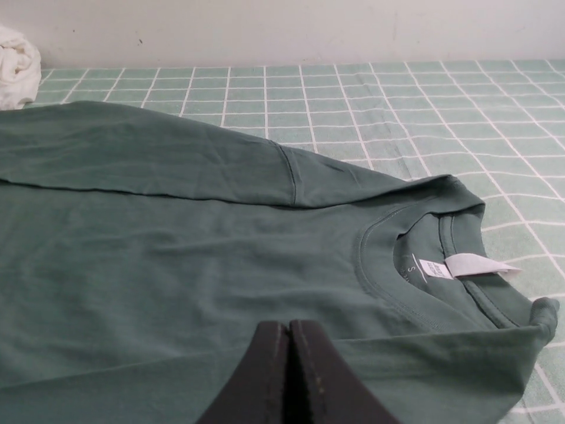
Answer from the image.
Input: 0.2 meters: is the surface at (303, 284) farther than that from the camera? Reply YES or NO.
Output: YES
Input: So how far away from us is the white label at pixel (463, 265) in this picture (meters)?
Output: 0.368 meters
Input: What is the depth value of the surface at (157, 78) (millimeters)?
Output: 702 millimeters
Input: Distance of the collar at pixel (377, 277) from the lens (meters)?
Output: 0.360 meters
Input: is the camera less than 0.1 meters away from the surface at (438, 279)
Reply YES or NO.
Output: NO
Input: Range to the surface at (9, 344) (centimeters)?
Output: 31.1 centimeters
